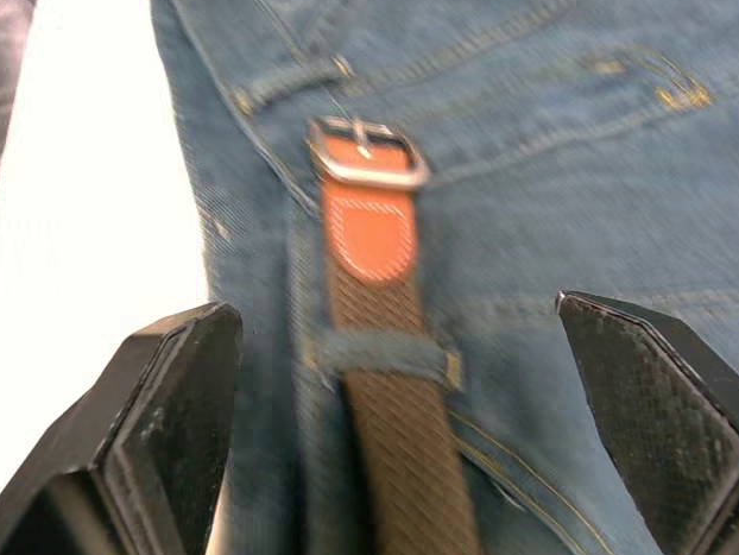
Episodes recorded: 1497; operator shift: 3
Question: How far does the point at (x=133, y=464) lie from the point of view of this shot (centimeters)? Format: JSON
Answer: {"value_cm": 5.7}

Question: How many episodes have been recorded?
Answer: 1497 episodes

Question: If you measured straight from the braided belt at (x=397, y=420) to the point at (x=466, y=397) with a ruler, what would you get (centimeters)? Format: JSON
Answer: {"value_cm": 2.7}

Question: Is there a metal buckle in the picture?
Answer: Yes, there is.

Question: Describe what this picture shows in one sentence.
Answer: Dark gripper fingers are held over blue denim clothing with a brown woven belt threaded through a loop, its buckle attached to an orange-brown leather piece.

Question: Work out how far the braided belt at (x=397, y=420) is from the camera's viewpoint. [centimeters] Format: JSON
Answer: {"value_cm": 10.8}

Question: Estimate depth: the point at (x=652, y=64). [centimeters] Format: JSON
Answer: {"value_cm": 17.5}

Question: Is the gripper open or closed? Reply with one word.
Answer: Open

